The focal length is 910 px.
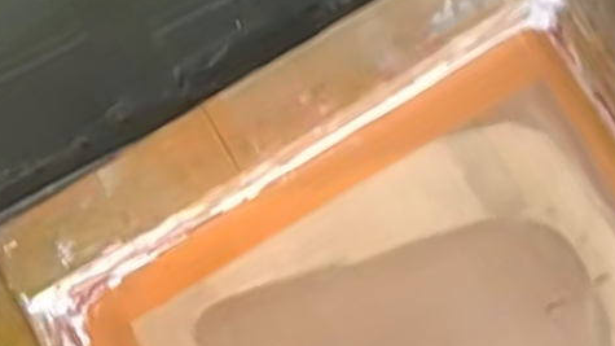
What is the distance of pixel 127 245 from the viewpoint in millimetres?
319

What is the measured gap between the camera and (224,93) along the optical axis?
319 millimetres

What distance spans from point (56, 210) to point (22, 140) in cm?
9.8

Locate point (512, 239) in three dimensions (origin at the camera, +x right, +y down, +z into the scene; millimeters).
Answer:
(75, 24, 329)

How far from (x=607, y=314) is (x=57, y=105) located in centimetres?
24.8

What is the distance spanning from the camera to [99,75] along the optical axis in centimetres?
40.8

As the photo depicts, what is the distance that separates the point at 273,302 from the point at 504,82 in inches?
4.68

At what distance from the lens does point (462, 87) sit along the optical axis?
338mm

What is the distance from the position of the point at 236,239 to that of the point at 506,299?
0.333ft

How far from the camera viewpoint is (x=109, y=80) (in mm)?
407

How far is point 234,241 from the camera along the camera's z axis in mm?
340

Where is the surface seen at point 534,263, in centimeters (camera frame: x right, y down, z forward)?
(8.3, 3.3, 32.6)

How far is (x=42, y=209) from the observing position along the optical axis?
1.052 ft

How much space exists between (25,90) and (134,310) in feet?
0.423

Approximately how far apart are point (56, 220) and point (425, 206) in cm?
13.1

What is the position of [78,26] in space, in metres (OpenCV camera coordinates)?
(-0.103, -0.066, 0.412)

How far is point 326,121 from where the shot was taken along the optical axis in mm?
315

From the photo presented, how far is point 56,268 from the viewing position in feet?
1.039
